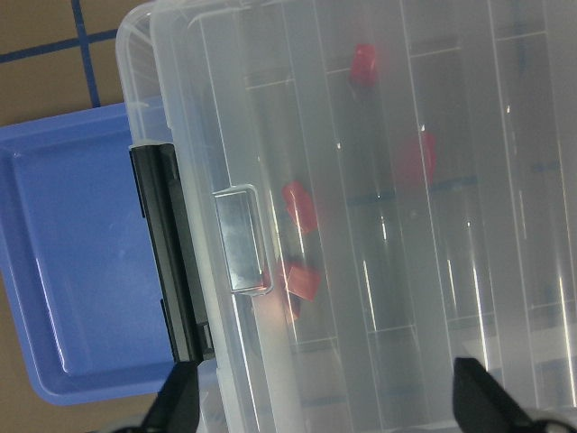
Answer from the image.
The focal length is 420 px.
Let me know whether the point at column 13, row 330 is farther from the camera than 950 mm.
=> nope
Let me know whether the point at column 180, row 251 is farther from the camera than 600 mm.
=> nope
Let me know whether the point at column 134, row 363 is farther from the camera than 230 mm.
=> yep
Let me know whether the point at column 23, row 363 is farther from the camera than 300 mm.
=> yep
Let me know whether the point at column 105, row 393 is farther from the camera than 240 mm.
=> yep
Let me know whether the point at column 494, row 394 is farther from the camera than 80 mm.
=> yep
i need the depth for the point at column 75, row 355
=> 510 mm
